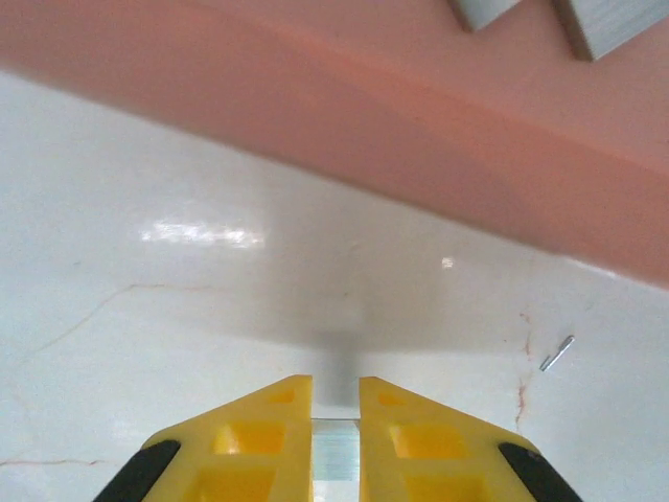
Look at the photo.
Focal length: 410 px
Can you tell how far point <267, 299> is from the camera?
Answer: 9.9 cm from the camera.
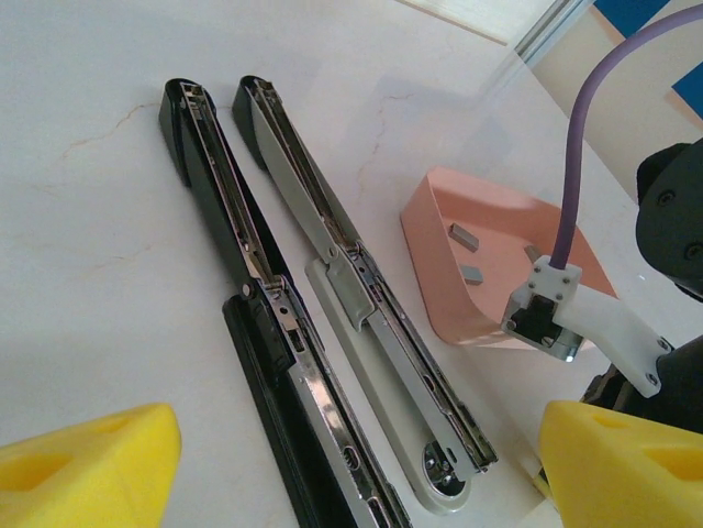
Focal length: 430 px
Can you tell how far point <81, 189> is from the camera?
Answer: 21.3 cm from the camera.
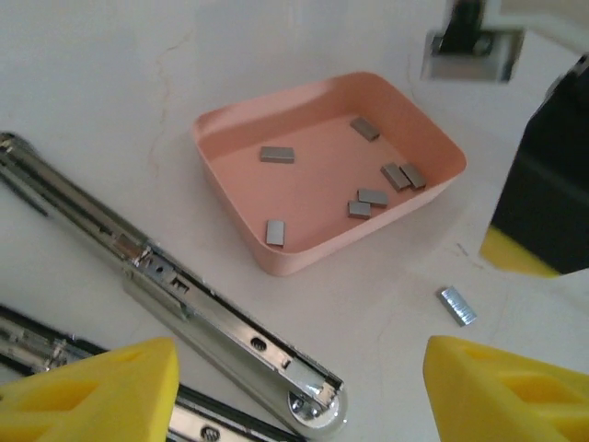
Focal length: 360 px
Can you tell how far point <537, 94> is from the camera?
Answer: 42.6 cm from the camera.
